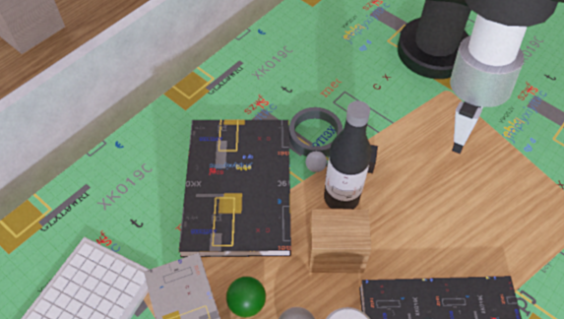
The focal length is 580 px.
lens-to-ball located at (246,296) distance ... 79 cm
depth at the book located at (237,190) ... 92 cm
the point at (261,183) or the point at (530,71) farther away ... the point at (530,71)
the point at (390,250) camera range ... 89 cm
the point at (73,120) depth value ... 104 cm
